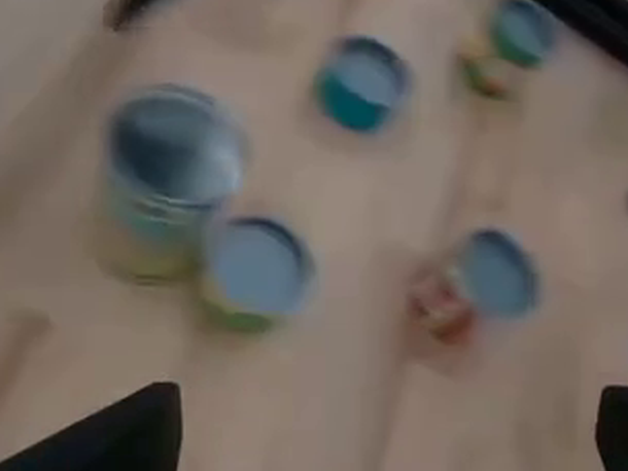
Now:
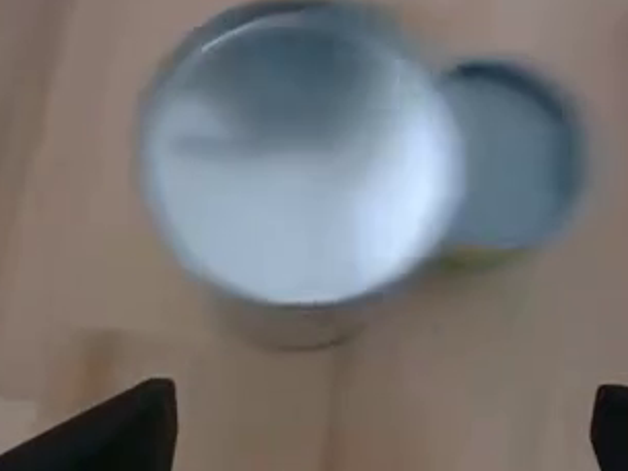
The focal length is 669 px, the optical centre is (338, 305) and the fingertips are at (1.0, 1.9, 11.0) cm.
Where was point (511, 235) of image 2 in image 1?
[254, 304]
